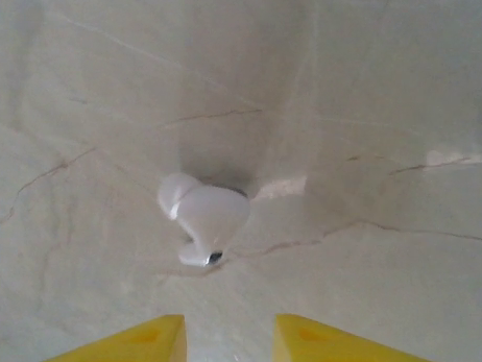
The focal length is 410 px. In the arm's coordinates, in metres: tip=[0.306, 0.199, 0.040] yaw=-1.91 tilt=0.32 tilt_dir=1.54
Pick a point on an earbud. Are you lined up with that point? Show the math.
Earbud: at (211, 213)
Spot straight below the gripper: (256, 254)
Offset right in the picture ≈ -0.009 m
Offset up in the picture ≈ 0.019 m
Picture right, in the arm's axes = (cos(yaw), sin(yaw)) = (cos(-1.91), sin(-1.91)) = (-0.333, -0.943)
Picture up, in the arm's axes = (-sin(yaw), cos(yaw)) = (0.943, -0.333)
Move = offset right · picture right + offset up · picture up = -0.009 · (-0.333, -0.943) + 0.019 · (0.943, -0.333) = (0.021, 0.002) m
New position = tip + move = (0.306, 0.199) + (0.021, 0.002) = (0.327, 0.201) m
Length of the move = √(0.021² + 0.002²) = 0.021 m
Lined up (within 0.02 m)? 0.021 ≥ 0.02, so no
